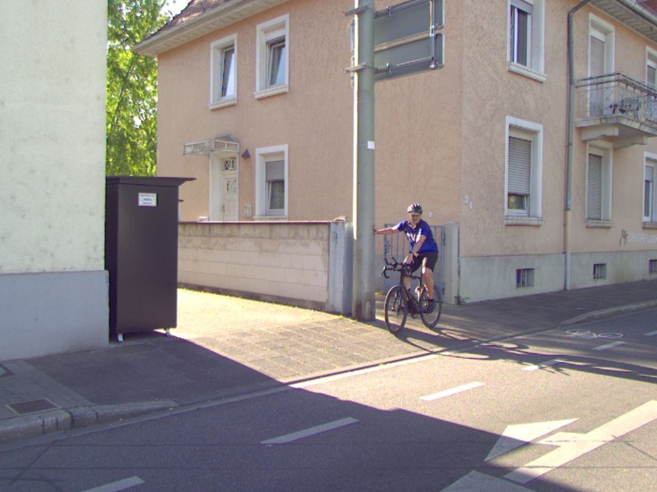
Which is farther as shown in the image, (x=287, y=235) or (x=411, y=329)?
(x=287, y=235)

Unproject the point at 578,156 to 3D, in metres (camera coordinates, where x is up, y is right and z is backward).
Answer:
(2.18, 6.21, -16.20)

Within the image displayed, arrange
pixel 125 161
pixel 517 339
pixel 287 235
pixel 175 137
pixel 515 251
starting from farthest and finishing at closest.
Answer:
pixel 125 161
pixel 175 137
pixel 515 251
pixel 287 235
pixel 517 339

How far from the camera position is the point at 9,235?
617 centimetres

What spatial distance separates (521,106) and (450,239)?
12.5ft

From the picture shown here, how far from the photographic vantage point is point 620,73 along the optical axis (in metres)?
15.4

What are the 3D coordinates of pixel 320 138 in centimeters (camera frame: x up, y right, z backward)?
(255, -22, -1510)

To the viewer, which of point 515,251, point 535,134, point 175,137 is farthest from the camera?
point 175,137

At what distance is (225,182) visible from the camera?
1834 centimetres

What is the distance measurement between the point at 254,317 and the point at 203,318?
765mm

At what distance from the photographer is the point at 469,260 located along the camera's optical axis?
41.3 feet

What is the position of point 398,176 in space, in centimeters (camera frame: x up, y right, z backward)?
(144, 148, -1353)

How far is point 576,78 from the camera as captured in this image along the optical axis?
52.2 feet

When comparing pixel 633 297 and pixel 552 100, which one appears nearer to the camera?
pixel 633 297

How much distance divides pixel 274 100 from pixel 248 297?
672 centimetres

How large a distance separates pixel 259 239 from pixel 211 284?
1830 mm

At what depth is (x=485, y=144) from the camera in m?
13.0

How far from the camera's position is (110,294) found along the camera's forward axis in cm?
711

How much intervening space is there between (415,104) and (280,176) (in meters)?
4.65

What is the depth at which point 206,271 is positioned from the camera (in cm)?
1266

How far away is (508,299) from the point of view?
42.6ft

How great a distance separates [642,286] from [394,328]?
412 inches

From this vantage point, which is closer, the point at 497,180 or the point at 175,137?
the point at 497,180
